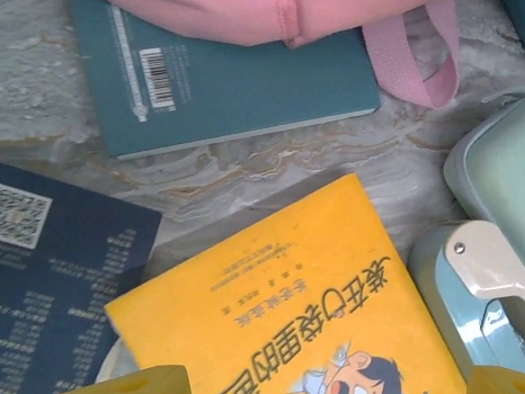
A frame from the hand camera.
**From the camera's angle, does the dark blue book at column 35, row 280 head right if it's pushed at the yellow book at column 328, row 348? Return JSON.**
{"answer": "yes"}

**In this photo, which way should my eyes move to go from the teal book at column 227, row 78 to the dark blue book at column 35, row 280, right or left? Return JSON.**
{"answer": "left"}

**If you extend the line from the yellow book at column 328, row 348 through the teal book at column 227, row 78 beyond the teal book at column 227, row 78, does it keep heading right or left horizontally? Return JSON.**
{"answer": "left"}

